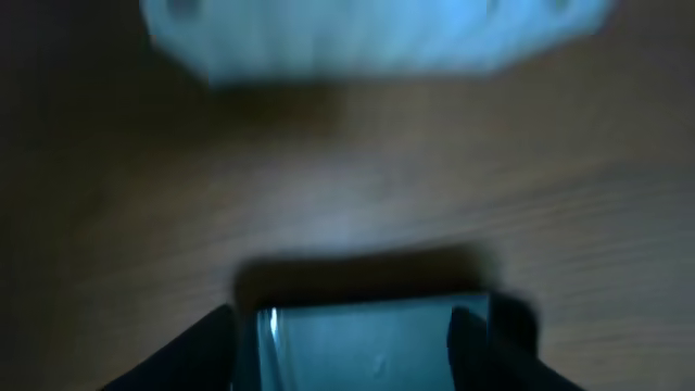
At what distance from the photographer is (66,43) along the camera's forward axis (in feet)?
0.672

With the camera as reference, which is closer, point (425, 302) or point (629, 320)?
point (425, 302)

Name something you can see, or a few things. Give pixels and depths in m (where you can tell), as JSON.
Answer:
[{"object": "clear glassy tube", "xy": [368, 331]}, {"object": "rack", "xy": [368, 33], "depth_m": 0.201}]

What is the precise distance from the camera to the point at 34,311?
0.722 feet

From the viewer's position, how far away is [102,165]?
215mm

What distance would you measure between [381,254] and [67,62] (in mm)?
226

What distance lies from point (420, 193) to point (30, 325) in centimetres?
26.5

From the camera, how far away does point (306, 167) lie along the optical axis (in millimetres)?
230

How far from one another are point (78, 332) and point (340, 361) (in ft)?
0.563

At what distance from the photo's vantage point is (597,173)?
254 millimetres

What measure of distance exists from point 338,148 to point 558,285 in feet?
0.634

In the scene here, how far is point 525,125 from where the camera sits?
244 millimetres

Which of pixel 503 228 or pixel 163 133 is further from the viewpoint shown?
pixel 503 228

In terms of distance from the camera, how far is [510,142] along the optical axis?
0.244 meters

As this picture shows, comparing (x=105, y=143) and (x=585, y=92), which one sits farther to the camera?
(x=585, y=92)

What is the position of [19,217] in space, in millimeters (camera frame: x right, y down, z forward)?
(-196, 13, 213)

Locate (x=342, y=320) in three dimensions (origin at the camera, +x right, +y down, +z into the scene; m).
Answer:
(0.002, 0.085, 0.240)

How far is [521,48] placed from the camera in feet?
0.782
